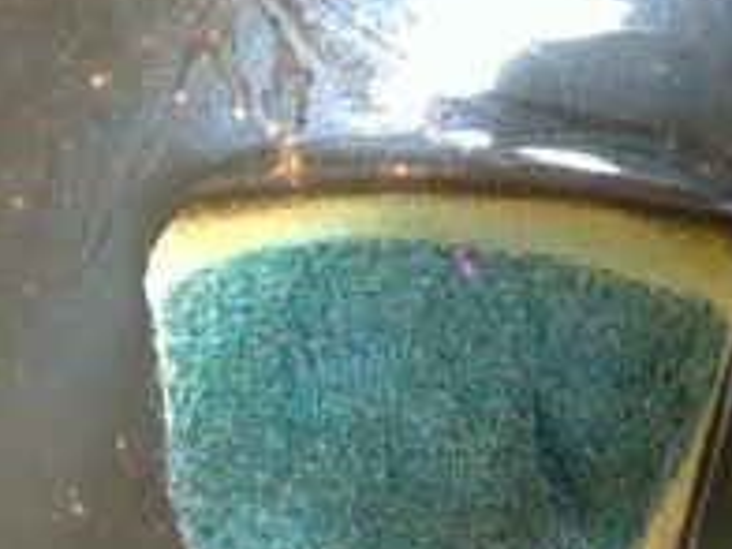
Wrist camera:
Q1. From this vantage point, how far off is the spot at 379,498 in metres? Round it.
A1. 0.11

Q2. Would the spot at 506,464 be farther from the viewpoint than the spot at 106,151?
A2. No

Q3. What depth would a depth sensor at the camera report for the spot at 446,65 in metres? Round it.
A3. 0.12

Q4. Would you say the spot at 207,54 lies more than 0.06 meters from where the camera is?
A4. Yes

